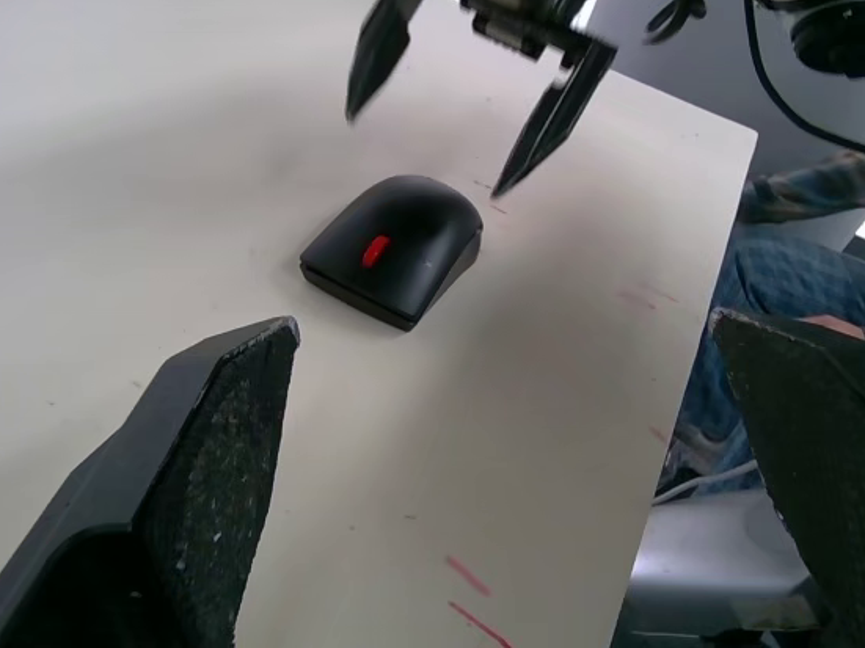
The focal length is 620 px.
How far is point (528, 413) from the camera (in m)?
0.24
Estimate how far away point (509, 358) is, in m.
0.27
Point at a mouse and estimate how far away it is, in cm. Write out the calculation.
Position in the image: (393, 251)
Opposite edges: (350, 204), (443, 291)
Span in pixels = sqrt((443 - 350)^2 + (291 - 204)^2) = 127 px
Actual span: about 5.7 cm
Distance = focal length * actual span / span in pixels = 620 * 5.7 / 127 = 27.8 cm
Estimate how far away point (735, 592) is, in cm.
41.0
